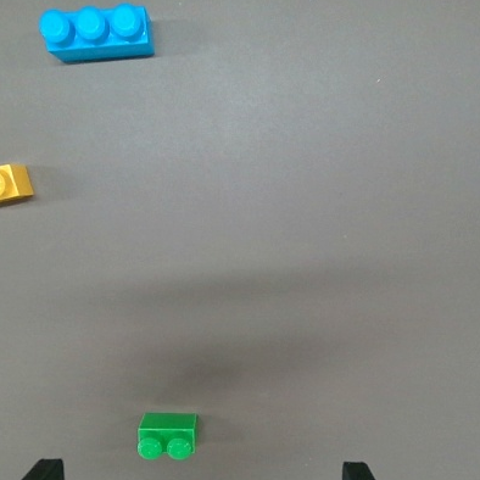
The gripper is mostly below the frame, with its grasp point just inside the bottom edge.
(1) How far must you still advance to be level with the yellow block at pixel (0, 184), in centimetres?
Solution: 30.1 centimetres.
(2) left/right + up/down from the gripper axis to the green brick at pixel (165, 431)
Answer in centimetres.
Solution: Left by 7.0 centimetres and down by 12.6 centimetres.
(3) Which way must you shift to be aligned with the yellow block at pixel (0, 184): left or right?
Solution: Left.
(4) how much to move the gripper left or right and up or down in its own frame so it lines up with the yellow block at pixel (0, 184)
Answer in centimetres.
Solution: Left by 21.6 centimetres and up by 14.2 centimetres.
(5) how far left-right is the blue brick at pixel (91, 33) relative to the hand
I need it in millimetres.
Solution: Left by 118 millimetres.
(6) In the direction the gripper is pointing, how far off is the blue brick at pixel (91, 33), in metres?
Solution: 0.279 metres.
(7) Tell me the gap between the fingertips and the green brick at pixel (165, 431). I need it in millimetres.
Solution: 387 millimetres.
